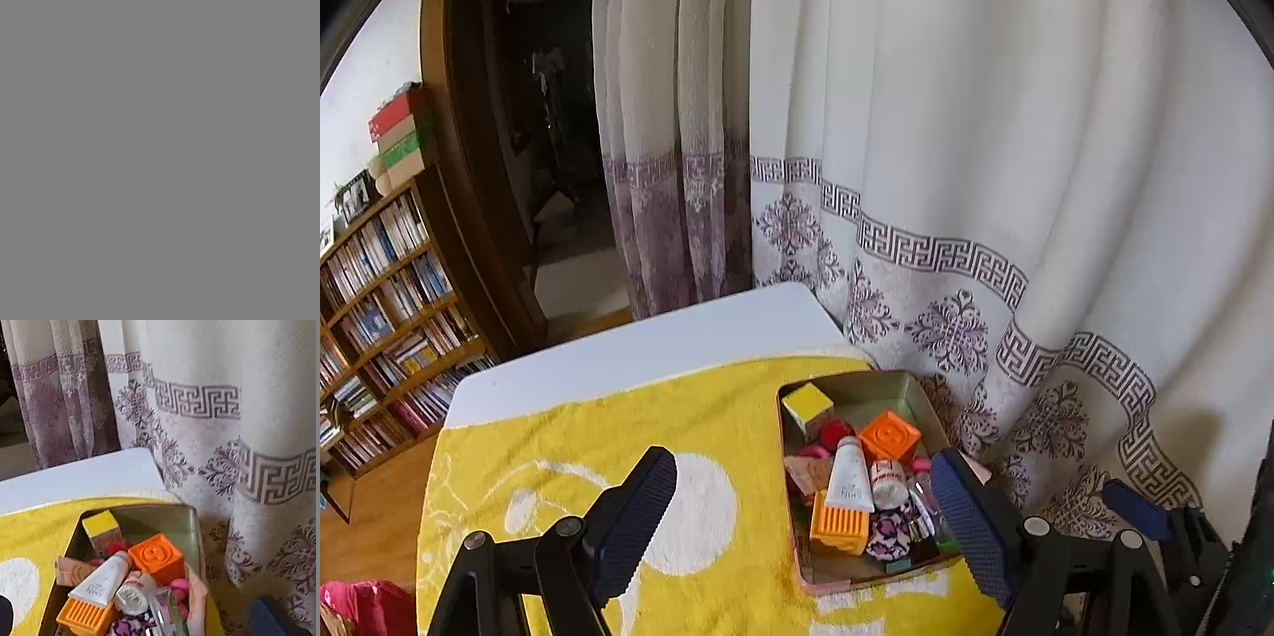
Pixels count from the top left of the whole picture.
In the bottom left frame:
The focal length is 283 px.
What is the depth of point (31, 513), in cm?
55.9
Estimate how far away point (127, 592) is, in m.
0.297
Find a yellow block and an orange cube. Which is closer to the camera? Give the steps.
Yellow block: pixel (99, 524), depth ≈ 41.0 cm
Orange cube: pixel (159, 558), depth ≈ 34.5 cm
Depths: 34.5 < 41.0
Closer: orange cube
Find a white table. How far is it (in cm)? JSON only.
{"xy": [44, 485], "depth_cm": 64.3}
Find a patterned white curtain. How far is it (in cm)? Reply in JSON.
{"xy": [297, 409], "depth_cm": 17.3}
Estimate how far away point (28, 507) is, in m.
0.581
